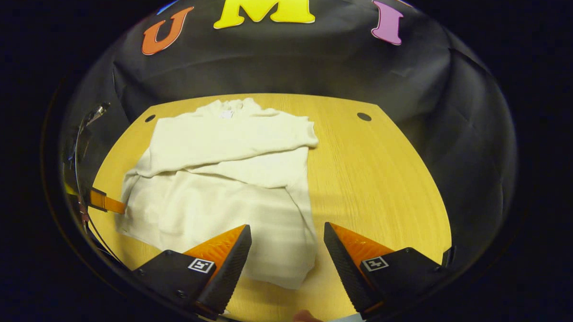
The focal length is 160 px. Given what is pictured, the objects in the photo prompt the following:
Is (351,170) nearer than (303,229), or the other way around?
(303,229)

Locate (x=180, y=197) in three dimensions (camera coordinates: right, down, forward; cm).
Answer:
(-17.2, 6.7, 19.9)

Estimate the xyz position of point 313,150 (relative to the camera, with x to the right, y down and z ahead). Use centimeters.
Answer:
(5.9, -2.5, 33.6)

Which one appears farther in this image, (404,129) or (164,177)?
(404,129)

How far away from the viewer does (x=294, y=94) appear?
1.880 feet

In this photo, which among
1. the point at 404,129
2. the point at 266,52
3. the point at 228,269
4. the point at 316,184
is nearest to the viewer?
the point at 228,269

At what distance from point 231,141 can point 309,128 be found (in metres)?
0.185

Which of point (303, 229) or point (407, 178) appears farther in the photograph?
point (407, 178)

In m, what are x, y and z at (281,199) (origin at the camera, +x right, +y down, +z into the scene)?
(-0.007, 0.067, 0.229)

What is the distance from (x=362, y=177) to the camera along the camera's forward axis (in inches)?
11.28

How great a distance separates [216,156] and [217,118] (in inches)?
7.43

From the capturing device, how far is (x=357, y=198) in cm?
25.0

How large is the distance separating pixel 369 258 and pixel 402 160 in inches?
14.75

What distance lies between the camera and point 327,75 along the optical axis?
0.513 meters

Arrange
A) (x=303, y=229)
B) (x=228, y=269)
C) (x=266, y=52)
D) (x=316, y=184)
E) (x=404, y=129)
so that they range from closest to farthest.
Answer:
(x=228, y=269) < (x=303, y=229) < (x=316, y=184) < (x=266, y=52) < (x=404, y=129)

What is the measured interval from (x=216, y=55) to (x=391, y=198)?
2.460 ft

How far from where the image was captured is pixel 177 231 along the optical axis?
0.160 meters

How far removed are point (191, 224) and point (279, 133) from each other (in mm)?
275

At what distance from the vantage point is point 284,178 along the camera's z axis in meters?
0.259

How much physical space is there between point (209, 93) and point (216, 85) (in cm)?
5.7

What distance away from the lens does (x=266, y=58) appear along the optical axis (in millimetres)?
451

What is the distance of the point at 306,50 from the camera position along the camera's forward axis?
422 mm

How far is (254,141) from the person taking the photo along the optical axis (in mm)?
314
